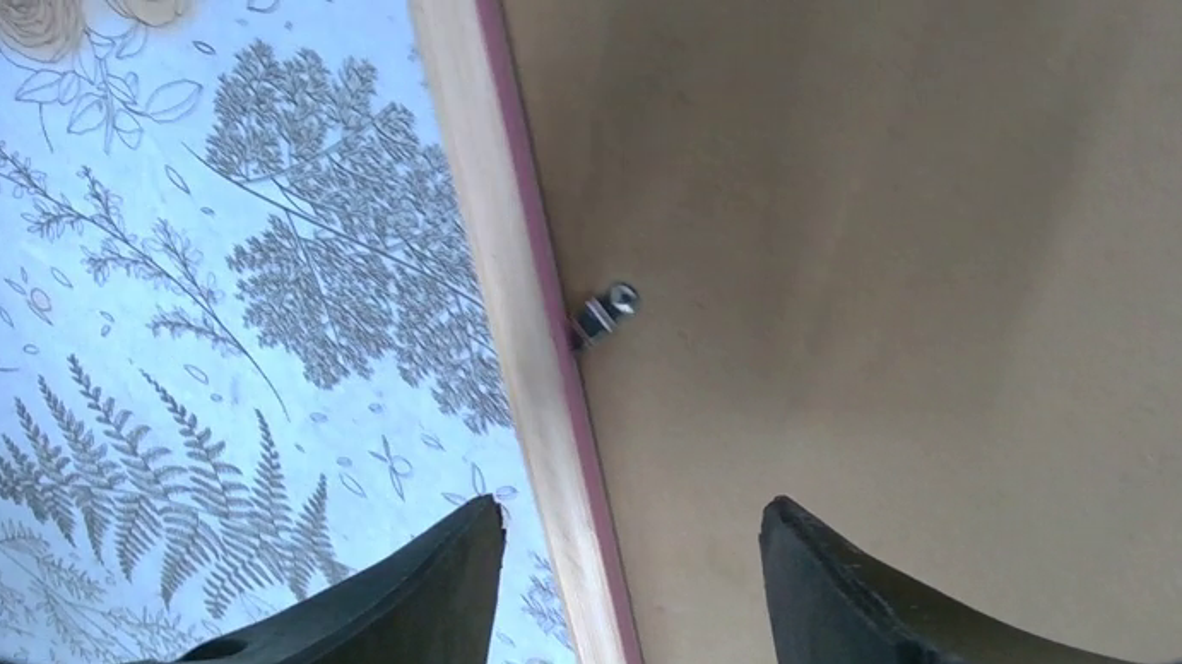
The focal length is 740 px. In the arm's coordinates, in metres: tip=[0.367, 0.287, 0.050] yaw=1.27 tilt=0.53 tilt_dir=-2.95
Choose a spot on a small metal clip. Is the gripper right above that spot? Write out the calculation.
Small metal clip: pixel (608, 308)
Going straight down, the gripper lands at: (674, 430)
Error right in the image ≈ -0.016 m
Error up in the image ≈ 0.031 m
Image right, in the arm's axes = (cos(yaw), sin(yaw)) = (cos(1.27), sin(1.27)) = (0.296, 0.955)
Image up, in the arm's axes = (-sin(yaw), cos(yaw)) = (-0.955, 0.296)
Move = error right × image right + error up × image up = -0.016 × (0.296, 0.955) + 0.031 × (-0.955, 0.296) = (-0.034, -0.006) m
Target = tip + move = (0.367, 0.287) + (-0.034, -0.006) = (0.333, 0.281) m
Length of the move = √((-0.034)² + (-0.006)²) = 0.035 m
Lined up (within 0.02 m)? 0.035 ≥ 0.02, so no
